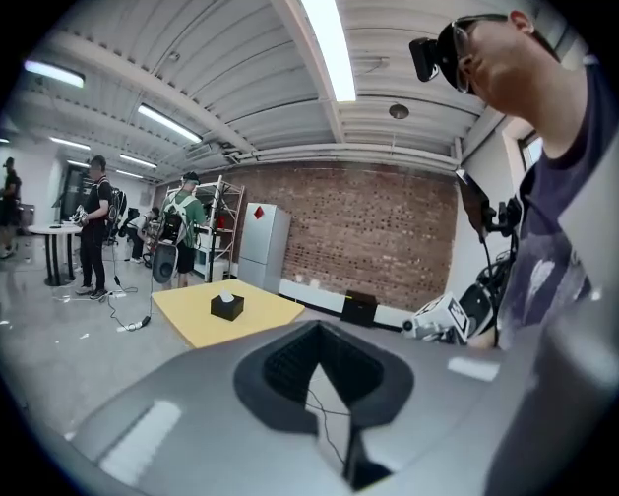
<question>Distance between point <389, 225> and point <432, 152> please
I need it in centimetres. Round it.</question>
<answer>150</answer>
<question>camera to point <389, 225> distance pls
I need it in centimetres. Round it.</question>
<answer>201</answer>
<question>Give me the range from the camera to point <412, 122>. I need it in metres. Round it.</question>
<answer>1.34</answer>
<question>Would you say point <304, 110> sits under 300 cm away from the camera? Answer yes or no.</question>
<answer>Yes.</answer>
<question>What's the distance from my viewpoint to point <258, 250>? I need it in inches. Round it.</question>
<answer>81</answer>
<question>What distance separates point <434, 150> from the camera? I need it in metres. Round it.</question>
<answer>1.65</answer>
